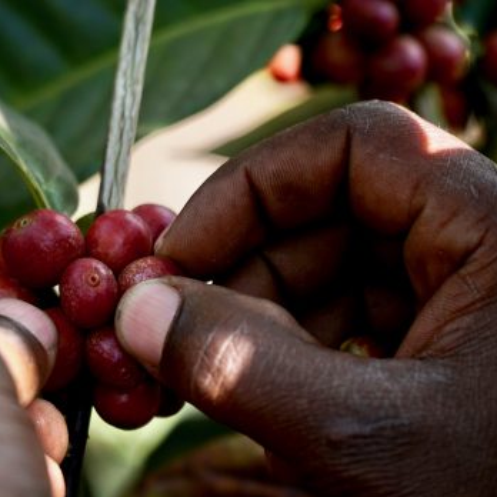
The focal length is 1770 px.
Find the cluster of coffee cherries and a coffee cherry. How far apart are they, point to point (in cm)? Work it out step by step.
Cluster of coffee cherries: at (86, 299), depth ≈ 32.2 cm
Coffee cherry: at (40, 247), depth ≈ 32.4 cm
Offset in the image plane ≈ 1.3 cm
Depth offset = 32.4 - 32.2 = 0.2 cm
Straight-line distance = sqrt(offset in the image plane^2 + depth offset^2) = sqrt(1.3^2 + 0.2^2) = 1.3 cm
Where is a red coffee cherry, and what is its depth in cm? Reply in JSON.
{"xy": [64, 352], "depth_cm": 32.4}
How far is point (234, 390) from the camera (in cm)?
30.6
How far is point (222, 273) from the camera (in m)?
0.36
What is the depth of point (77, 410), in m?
0.33
